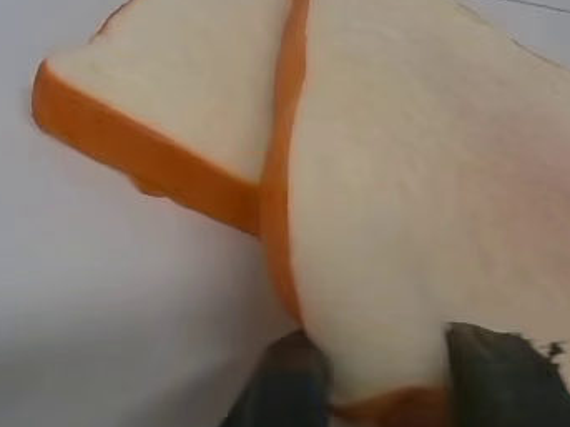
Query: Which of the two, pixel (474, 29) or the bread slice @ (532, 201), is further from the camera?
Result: pixel (474, 29)
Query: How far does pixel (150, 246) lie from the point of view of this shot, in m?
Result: about 0.112m
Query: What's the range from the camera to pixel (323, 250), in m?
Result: about 0.101m
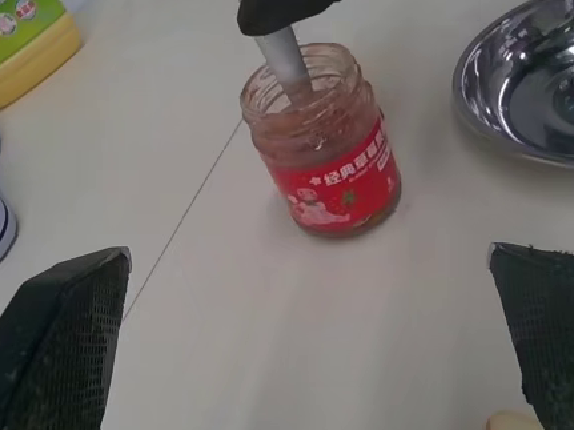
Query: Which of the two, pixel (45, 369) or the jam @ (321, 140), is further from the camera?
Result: the jam @ (321, 140)
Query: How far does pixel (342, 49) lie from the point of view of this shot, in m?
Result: about 0.229m
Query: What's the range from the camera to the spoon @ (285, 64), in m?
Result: about 0.216m
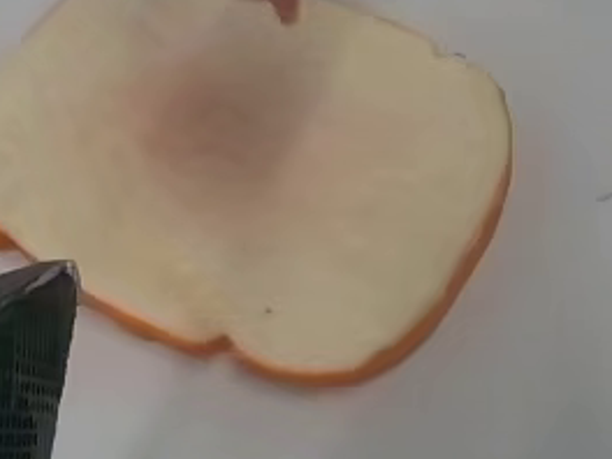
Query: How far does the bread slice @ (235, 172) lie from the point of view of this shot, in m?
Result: about 0.220m
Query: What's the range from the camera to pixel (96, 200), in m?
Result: about 0.220m
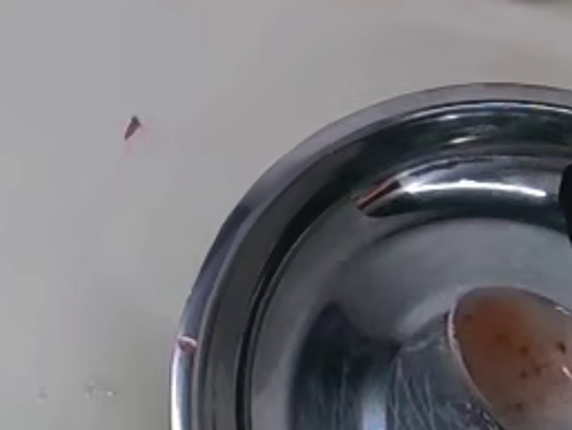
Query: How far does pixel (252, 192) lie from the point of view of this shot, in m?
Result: about 0.196m
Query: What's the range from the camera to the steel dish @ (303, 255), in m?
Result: about 0.204m
